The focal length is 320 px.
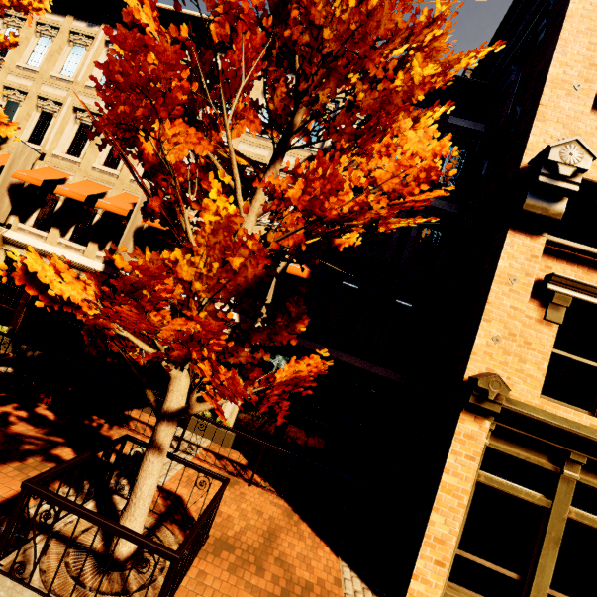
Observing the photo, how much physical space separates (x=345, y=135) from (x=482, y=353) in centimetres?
439

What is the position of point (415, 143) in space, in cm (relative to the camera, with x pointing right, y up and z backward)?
(190, 255, -525)

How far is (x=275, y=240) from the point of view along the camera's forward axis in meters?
3.88

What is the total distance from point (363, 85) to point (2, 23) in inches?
710

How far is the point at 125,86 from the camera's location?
111 inches

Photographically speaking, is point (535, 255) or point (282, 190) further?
point (535, 255)

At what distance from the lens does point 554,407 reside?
5.77 meters

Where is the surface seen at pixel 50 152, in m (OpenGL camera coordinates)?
(-9.32, 5.47, -11.69)

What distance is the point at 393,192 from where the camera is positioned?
398 centimetres

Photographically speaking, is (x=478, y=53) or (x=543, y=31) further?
(x=543, y=31)

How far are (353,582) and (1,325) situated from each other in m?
13.3

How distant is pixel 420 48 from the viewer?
422 cm

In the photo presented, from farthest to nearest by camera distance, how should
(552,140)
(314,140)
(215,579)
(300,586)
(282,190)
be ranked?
(314,140), (552,140), (300,586), (215,579), (282,190)

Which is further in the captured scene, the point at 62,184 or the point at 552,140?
the point at 62,184

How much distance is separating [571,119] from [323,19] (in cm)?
541

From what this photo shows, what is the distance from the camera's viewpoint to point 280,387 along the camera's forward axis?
396 cm

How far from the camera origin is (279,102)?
4.41 metres

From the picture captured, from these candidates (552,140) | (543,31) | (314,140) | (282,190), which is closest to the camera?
(282,190)

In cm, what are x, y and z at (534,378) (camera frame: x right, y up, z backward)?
(426, -146, -585)

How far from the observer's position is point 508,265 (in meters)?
5.93

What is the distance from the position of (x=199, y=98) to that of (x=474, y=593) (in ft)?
29.4

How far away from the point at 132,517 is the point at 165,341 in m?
2.92

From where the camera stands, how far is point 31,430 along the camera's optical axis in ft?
21.3
